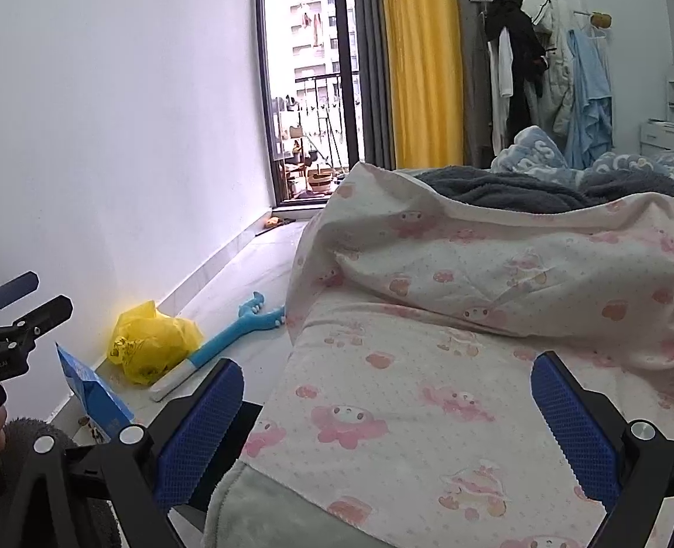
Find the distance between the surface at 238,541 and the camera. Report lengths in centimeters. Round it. Approximately 23 centimeters
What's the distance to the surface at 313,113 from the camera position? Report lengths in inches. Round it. Approximately 126 inches
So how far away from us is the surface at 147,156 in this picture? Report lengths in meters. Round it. Approximately 1.28 meters
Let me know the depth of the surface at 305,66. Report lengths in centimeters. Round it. Approximately 294 centimeters
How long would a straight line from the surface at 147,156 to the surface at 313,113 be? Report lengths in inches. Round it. Approximately 89 inches
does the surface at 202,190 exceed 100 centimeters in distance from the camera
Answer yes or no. Yes
